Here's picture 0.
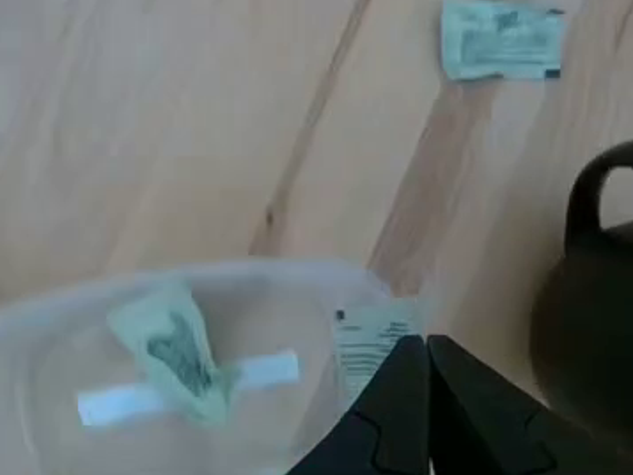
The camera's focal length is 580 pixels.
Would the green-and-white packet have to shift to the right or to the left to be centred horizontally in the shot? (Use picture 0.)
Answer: right
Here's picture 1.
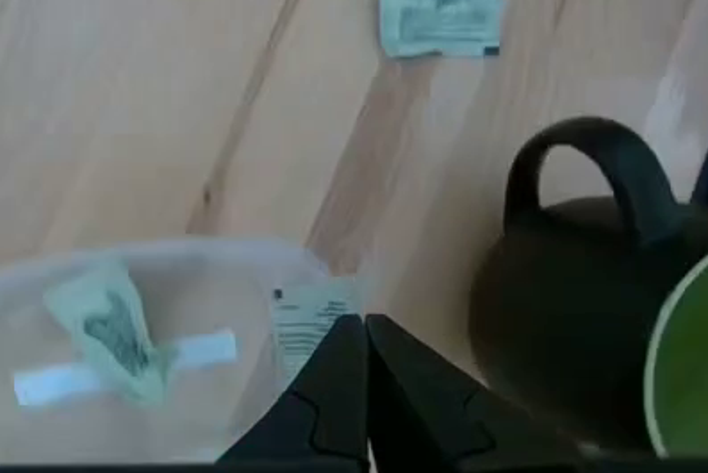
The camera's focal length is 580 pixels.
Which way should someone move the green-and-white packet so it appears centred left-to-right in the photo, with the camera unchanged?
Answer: right
